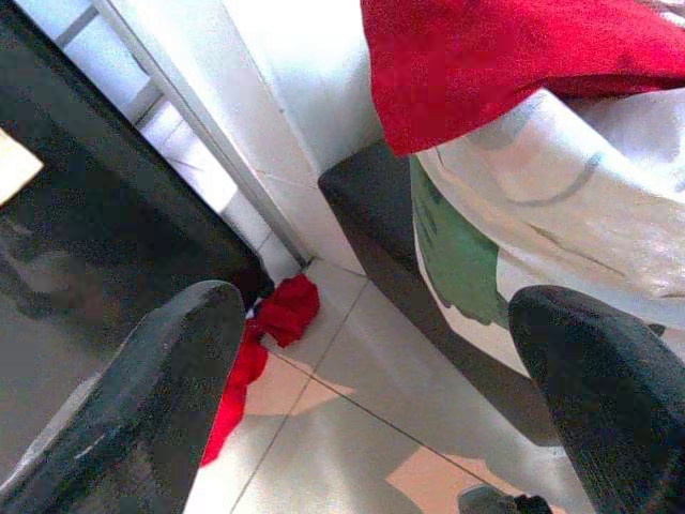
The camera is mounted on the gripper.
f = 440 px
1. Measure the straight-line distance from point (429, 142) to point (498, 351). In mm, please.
246 mm
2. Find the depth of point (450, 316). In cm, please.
37.8 cm
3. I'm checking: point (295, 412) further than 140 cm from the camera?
no
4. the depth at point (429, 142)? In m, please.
0.156 m
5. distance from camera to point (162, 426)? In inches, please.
2.5 in
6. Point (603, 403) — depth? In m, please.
0.070 m
